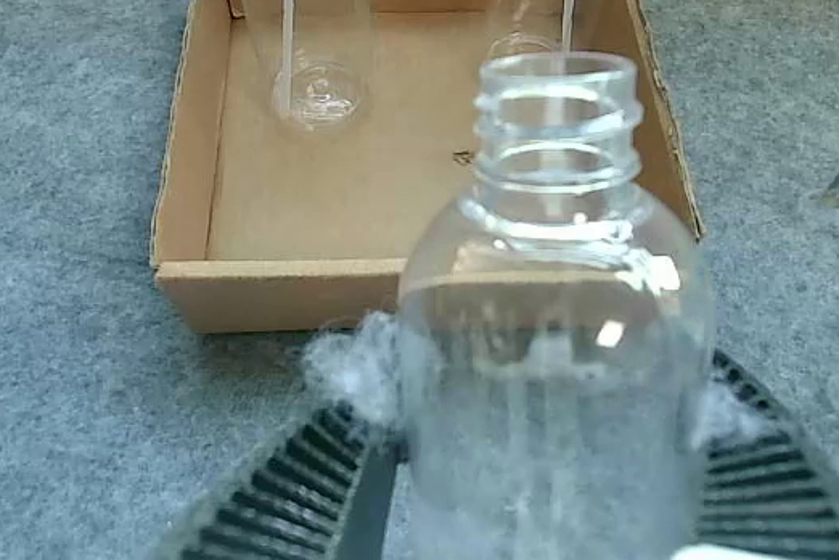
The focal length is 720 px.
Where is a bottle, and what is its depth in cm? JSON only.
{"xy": [560, 312], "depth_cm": 10.0}
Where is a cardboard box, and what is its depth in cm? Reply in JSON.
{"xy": [283, 230], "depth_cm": 25.3}
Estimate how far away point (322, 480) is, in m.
0.101
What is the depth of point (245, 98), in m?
0.283
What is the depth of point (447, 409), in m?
0.105
